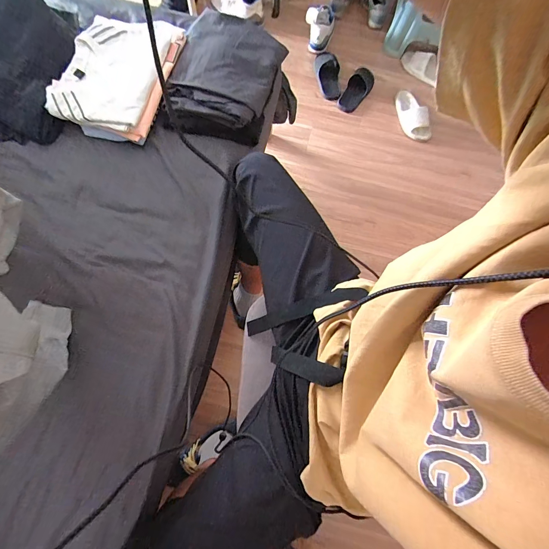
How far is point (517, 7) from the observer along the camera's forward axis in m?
0.165

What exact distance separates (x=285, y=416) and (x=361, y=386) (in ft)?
0.757

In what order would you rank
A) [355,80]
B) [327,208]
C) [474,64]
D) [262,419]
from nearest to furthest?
[474,64], [262,419], [327,208], [355,80]

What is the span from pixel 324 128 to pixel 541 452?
1413mm

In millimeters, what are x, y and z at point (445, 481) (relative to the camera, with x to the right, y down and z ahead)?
(113, 137, 208)

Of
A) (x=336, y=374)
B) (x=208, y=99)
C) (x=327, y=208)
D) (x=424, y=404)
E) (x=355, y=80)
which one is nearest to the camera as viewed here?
(x=424, y=404)

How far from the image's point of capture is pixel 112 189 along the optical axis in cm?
77.8

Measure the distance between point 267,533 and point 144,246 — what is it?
0.606m

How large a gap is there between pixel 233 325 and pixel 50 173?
69.1 cm

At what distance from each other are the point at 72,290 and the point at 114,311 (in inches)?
4.14

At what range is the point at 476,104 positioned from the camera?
0.754 feet

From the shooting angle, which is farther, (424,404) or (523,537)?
(424,404)

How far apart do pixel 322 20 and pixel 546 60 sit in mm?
1524

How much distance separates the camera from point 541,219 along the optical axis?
19.3cm

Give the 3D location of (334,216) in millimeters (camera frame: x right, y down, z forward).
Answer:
(244, -239, 1292)

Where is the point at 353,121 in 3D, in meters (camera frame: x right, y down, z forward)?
(0.349, -0.679, 1.399)

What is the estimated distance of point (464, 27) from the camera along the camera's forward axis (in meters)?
0.188

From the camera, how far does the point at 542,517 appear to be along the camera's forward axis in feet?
0.563

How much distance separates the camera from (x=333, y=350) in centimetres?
47.7

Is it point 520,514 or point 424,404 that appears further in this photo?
point 424,404

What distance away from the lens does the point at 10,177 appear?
29.75 inches

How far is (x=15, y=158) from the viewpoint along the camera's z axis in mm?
770

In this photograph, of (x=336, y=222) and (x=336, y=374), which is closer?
(x=336, y=374)
